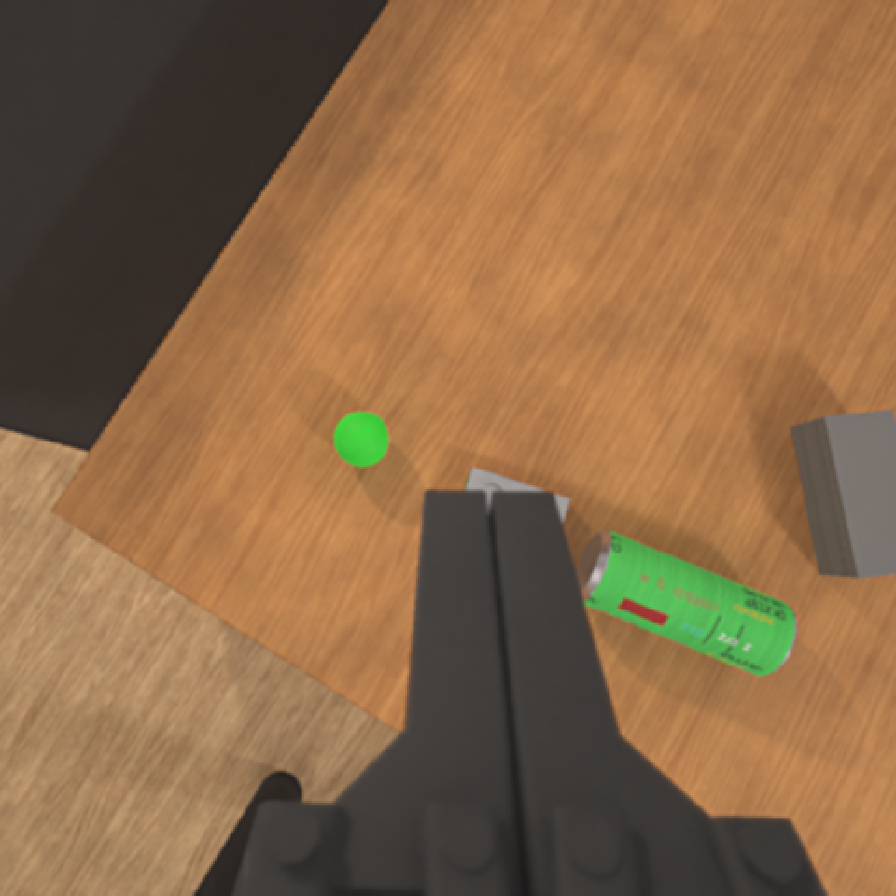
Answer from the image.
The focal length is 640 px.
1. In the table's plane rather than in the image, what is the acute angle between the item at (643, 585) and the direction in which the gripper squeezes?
21°
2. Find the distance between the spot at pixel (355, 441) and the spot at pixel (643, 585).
0.211 m
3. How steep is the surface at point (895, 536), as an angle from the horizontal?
0°
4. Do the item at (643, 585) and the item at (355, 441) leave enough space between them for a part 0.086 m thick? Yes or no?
Yes
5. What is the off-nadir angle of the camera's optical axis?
9°
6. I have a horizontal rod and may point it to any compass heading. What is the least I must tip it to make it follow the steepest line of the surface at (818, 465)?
90°
